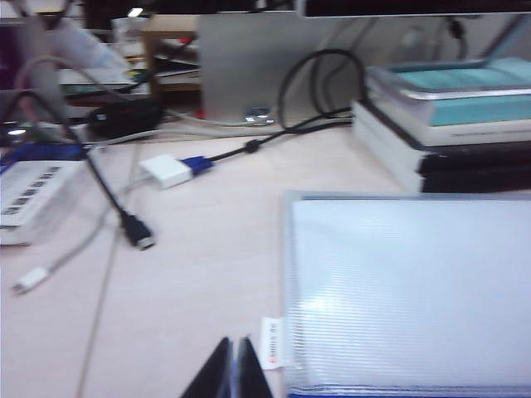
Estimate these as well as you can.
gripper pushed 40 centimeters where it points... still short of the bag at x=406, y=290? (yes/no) No
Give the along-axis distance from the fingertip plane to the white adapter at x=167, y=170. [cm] 34.8
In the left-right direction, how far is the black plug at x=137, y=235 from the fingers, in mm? 119 left
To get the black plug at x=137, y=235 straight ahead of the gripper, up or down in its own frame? down
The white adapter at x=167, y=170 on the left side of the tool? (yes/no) Yes
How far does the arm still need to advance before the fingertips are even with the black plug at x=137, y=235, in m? 0.225
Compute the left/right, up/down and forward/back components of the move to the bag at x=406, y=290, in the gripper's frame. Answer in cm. 11.6 right, 13.2 down and 16.8 forward
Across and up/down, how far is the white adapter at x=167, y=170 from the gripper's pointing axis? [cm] 12.1 left and 10.9 down
